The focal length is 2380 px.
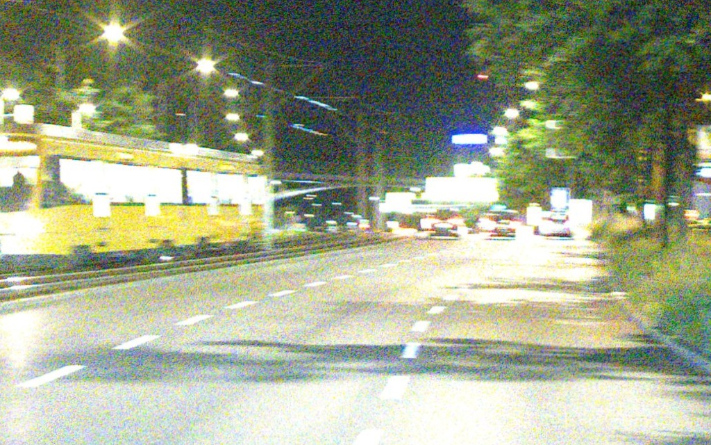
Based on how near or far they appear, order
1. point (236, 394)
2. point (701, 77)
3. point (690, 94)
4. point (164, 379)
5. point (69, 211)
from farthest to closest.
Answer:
point (690, 94), point (69, 211), point (701, 77), point (164, 379), point (236, 394)

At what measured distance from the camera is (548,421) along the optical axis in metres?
18.9

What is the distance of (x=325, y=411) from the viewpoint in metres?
19.2

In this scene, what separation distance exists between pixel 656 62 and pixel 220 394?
37.9 m

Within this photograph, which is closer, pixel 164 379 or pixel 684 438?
pixel 684 438

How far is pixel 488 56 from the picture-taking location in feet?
183

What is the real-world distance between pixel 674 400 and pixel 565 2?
108 feet

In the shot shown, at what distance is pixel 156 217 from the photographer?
68.9 metres

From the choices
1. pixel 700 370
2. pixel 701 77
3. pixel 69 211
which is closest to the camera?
pixel 700 370

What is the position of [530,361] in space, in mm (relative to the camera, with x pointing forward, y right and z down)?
(26570, 1946, 1538)

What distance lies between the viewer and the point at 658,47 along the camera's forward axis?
53.2 meters

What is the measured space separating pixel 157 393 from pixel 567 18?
32629 millimetres

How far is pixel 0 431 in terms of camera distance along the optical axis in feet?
55.1

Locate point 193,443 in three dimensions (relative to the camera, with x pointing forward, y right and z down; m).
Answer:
(16.30, -1.11, 1.51)

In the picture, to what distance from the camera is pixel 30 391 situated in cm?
2022

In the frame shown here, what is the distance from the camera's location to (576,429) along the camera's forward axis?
18355 millimetres

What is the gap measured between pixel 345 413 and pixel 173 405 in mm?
1418

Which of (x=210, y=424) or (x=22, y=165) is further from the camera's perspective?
(x=22, y=165)

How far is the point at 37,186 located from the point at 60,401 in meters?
40.7

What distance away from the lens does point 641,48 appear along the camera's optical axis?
56.7m

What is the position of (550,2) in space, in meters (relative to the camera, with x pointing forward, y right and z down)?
(52.63, 4.30, -4.81)

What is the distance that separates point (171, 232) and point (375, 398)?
51.1m
